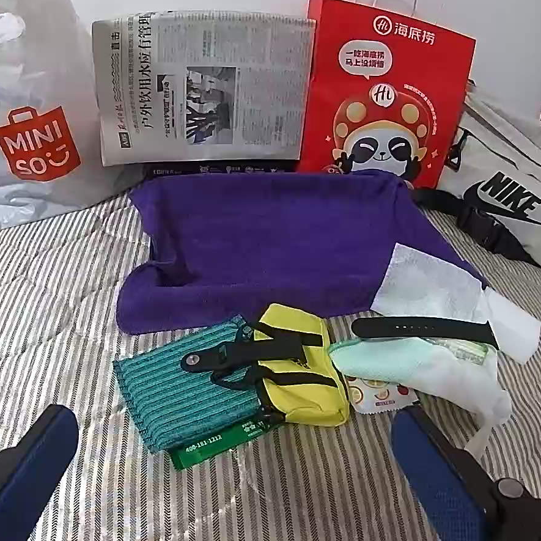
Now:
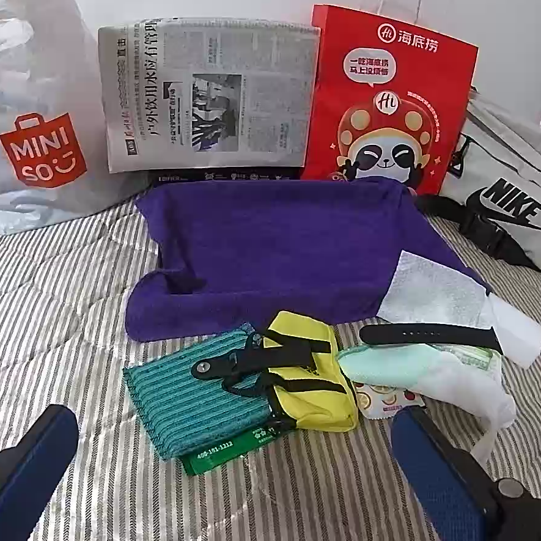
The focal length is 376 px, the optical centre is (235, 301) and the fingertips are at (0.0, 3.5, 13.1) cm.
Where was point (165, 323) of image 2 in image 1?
[156, 315]
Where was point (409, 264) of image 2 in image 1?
[403, 257]
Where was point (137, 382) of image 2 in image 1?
[127, 374]
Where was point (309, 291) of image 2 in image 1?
[300, 284]
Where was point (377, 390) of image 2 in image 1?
[369, 384]
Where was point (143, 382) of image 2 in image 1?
[133, 375]
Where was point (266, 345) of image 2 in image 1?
[256, 338]
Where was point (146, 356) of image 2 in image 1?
[136, 349]
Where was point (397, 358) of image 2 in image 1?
[390, 352]
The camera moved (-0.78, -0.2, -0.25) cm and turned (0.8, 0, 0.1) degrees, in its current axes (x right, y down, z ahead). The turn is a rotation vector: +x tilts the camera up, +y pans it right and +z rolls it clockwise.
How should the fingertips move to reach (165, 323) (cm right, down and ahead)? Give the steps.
Same point in image 1: (156, 315)
Lens distortion: small
Without the rotation = (156, 315) rotated by (-0.8, 0, -0.1) degrees = (156, 320)
Disparity in x = 156 - 165 = -9 px, too small to triangulate
Estimated depth ≈ 31.8 cm
Right of the camera ≈ -6.1 cm
Down from the camera ≈ 1.9 cm
From the fingertips = (right, down, depth) - fingertips = (-6.1, 1.9, 31.8) - (0.0, 3.5, 13.1) = (-6.1, -1.6, 18.7) cm
If I closed now, would that point be between the fingertips? no
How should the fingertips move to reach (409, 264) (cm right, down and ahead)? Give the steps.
Same point in image 1: (403, 257)
Lens distortion: too large to triangulate
Estimated depth ≈ 32.5 cm
Right of the camera ≈ 16.3 cm
Down from the camera ≈ -3.4 cm
From the fingertips = (right, down, depth) - fingertips = (16.3, -3.4, 32.5) - (0.0, 3.5, 13.1) = (16.3, -6.9, 19.4) cm
If I closed now, would that point be between the fingertips? no
